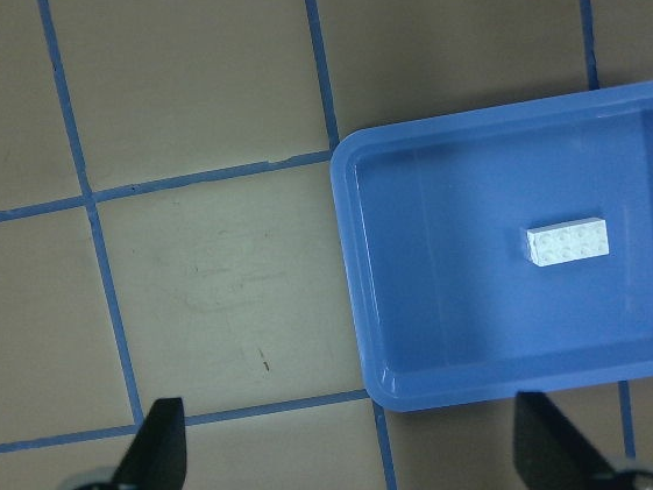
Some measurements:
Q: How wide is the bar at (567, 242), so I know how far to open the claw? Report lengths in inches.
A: It measures about 1.4 inches.
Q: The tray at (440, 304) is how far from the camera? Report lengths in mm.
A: 521 millimeters or so.
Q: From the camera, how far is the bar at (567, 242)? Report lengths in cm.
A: 48.8 centimeters from the camera.
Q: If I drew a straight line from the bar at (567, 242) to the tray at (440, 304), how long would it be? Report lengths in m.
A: It's about 0.127 meters.
